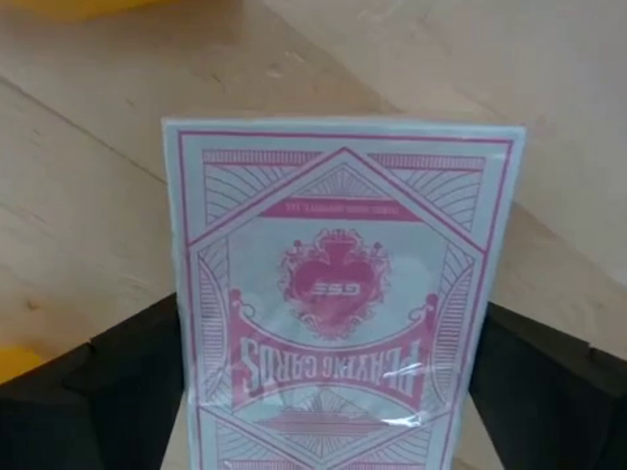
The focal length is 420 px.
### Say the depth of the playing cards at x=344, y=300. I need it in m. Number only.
0.09

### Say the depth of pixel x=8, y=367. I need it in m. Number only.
0.10

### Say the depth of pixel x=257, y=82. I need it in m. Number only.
0.09

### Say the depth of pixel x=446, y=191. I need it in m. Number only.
0.08

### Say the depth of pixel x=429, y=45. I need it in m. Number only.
0.09

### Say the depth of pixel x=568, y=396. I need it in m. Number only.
0.07

